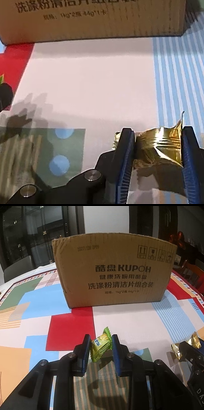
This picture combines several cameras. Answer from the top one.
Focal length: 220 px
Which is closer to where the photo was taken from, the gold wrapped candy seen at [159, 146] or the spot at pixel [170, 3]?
The gold wrapped candy seen at [159, 146].
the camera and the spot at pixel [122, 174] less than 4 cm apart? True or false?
False.
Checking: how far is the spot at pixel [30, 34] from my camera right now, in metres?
About 0.247 m.
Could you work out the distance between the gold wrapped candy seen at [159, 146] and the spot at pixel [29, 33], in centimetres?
About 20.7 cm.
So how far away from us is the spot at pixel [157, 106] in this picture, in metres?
About 0.176 m.
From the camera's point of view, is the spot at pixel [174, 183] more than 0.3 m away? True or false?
False.
